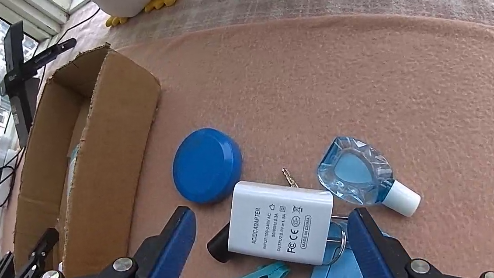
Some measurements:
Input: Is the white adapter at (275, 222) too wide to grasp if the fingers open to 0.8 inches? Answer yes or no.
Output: yes
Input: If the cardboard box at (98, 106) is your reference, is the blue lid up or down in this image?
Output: down
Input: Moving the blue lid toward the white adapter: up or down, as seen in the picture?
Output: down
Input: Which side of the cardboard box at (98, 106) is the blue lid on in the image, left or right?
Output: right
